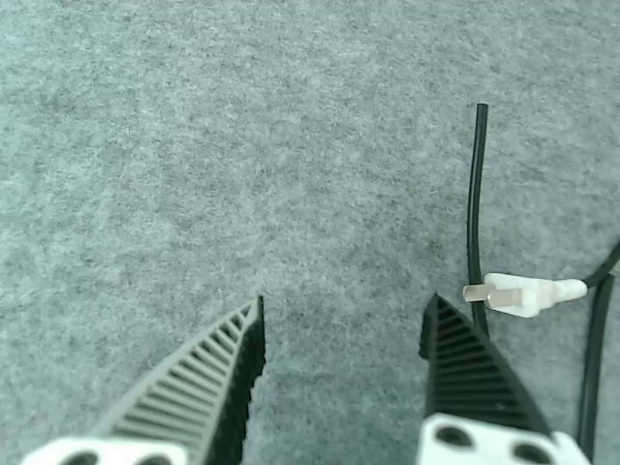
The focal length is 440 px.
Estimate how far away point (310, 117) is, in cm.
21.8
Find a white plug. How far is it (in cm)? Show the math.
Position in the image: (519, 295)
Opposite edges: (463, 291), (573, 300)
Size in pixels = √((573 − 463)² + (300 − 291)²) = 110 px
True size ≈ 4.5 cm
Depth = focal length × true size / size in pixels = 440 × 4.5 / 110 = 18.0 cm
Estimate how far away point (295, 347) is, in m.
0.17
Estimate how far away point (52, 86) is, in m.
0.21
